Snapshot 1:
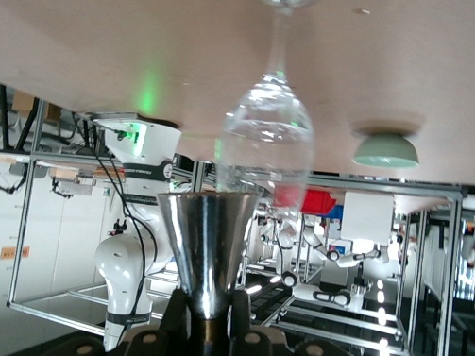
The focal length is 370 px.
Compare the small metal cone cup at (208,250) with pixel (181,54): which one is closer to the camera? The small metal cone cup at (208,250)
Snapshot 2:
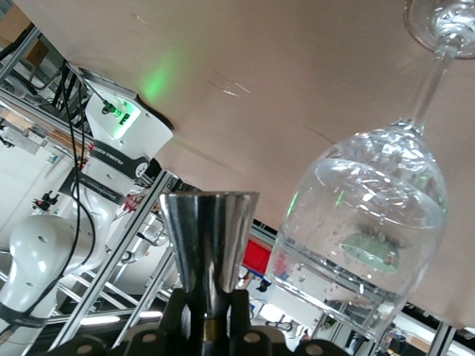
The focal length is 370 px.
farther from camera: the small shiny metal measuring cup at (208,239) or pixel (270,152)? Pixel (270,152)
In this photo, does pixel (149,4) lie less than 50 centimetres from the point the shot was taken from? Yes
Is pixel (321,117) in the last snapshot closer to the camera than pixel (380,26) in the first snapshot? No
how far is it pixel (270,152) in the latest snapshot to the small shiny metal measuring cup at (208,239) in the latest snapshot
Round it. 52 centimetres
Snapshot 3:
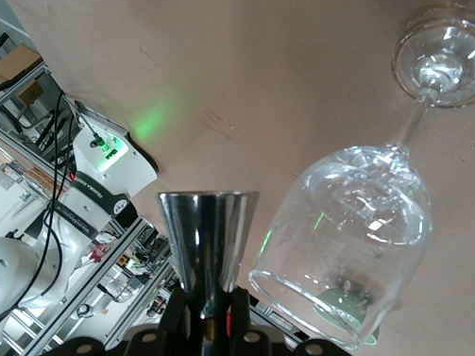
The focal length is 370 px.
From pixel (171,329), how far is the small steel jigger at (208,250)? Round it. 3 centimetres
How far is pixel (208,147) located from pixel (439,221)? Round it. 34 centimetres
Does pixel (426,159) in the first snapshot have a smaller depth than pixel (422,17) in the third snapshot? No
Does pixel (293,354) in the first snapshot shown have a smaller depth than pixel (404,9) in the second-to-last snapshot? Yes
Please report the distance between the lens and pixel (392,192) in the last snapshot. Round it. 19 centimetres
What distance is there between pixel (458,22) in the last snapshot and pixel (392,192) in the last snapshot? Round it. 12 centimetres
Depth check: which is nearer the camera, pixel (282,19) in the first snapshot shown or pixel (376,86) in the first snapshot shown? Pixel (282,19) in the first snapshot shown
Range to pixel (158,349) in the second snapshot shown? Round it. 11 centimetres
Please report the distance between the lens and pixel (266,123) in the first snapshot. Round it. 28 centimetres
